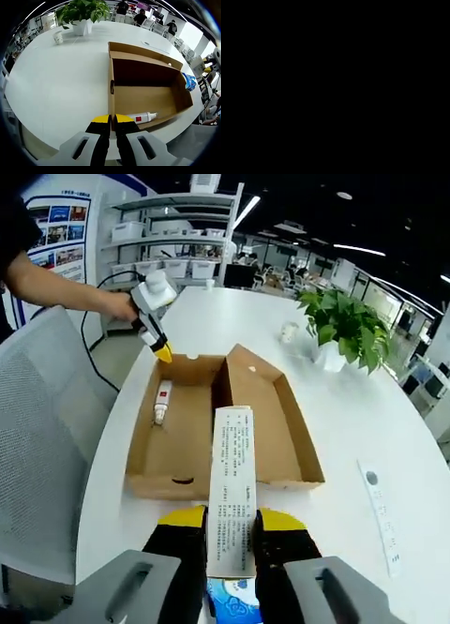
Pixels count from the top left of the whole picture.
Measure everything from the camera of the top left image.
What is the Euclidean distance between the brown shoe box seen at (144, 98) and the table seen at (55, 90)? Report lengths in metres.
0.302 metres
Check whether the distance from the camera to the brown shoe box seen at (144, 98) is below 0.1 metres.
No
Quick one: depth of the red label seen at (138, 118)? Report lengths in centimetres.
15.9 centimetres
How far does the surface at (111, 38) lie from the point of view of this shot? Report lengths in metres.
0.407 metres
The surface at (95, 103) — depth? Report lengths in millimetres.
196 millimetres
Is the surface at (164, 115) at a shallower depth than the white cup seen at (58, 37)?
Yes
